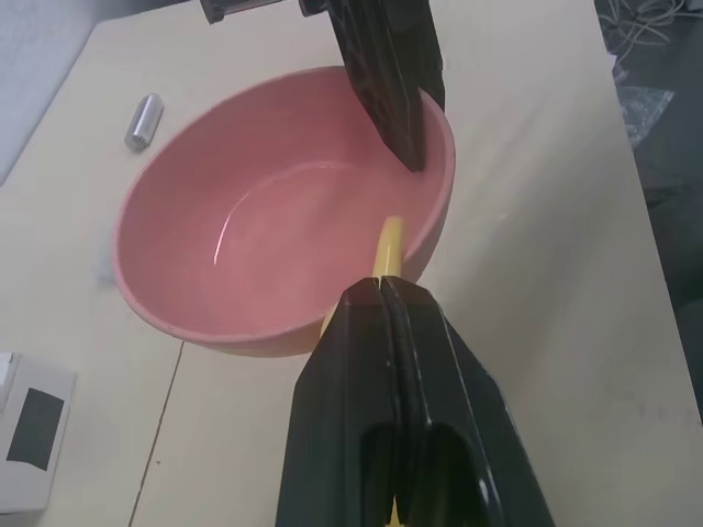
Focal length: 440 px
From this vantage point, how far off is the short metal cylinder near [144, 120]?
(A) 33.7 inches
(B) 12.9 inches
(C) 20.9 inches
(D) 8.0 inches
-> (C) 20.9 inches
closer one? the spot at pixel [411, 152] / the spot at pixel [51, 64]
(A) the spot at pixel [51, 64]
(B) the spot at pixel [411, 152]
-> (B) the spot at pixel [411, 152]
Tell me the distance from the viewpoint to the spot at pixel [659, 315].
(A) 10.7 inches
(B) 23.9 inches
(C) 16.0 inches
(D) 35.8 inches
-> (A) 10.7 inches
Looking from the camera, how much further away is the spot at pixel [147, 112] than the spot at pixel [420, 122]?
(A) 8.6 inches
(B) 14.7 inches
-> (B) 14.7 inches
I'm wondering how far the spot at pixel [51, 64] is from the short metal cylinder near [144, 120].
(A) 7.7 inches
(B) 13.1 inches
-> (B) 13.1 inches
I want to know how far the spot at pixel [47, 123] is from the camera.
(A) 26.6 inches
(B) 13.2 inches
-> (A) 26.6 inches
